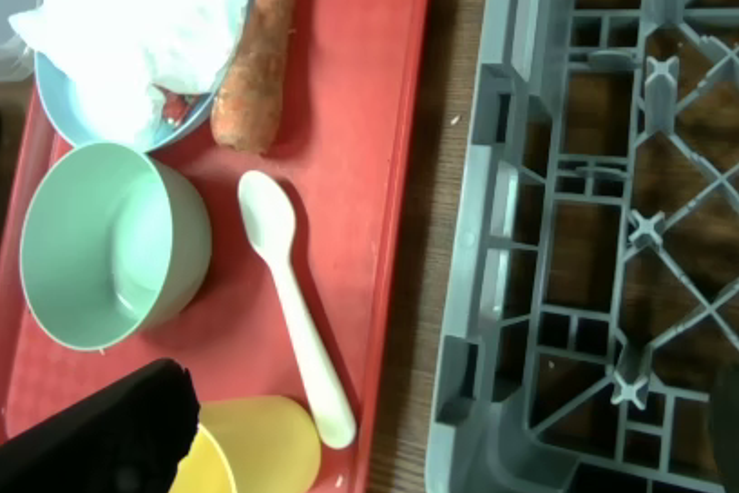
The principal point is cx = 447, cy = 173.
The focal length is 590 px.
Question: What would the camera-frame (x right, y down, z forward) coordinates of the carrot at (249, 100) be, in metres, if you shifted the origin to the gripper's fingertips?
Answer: (-0.110, -0.076, 0.232)

